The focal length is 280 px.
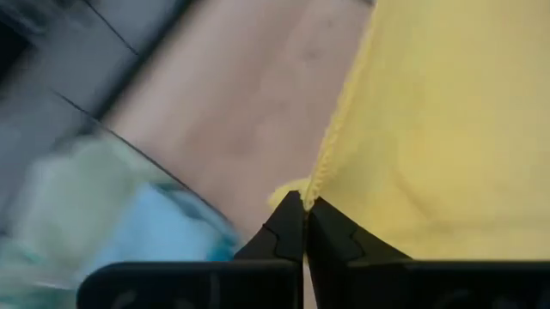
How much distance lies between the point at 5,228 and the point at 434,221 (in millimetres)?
387

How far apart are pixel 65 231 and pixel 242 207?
0.535 ft

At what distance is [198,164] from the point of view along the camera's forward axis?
0.303 meters

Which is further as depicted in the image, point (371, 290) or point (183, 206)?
point (183, 206)

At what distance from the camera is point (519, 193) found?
0.225m

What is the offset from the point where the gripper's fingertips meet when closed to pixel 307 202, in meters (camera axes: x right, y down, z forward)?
(0.000, -0.004, -0.016)

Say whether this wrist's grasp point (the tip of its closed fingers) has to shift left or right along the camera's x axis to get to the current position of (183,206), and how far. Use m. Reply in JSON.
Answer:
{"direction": "left", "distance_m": 0.092}

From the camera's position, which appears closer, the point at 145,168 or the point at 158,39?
the point at 145,168

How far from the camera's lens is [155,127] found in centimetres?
33.3

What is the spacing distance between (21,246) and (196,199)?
0.157 m

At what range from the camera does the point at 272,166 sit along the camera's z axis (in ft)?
0.930

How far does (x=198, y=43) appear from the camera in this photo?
1.217ft

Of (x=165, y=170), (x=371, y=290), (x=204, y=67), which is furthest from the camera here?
(x=204, y=67)

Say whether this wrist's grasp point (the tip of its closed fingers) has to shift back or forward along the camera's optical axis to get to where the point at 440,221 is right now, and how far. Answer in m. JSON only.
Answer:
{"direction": "forward", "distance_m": 0.117}

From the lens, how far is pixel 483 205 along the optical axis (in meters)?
0.226

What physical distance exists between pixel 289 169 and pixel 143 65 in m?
0.254

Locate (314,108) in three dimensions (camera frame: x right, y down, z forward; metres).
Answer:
(0.040, -0.052, 0.298)

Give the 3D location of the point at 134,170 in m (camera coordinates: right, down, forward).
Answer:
(-0.138, 0.013, 0.267)

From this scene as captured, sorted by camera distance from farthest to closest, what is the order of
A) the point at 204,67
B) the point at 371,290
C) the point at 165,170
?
the point at 204,67 > the point at 165,170 > the point at 371,290

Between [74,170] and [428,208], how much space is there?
0.322 m

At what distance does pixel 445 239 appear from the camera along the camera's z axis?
22.3 centimetres

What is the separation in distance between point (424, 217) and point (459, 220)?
2.7cm

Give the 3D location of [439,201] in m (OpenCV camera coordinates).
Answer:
(0.136, 0.037, 0.232)

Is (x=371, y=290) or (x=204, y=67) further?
(x=204, y=67)

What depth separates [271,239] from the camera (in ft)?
0.220

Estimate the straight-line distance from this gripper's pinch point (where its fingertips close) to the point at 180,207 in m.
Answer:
0.161

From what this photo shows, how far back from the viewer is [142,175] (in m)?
0.264
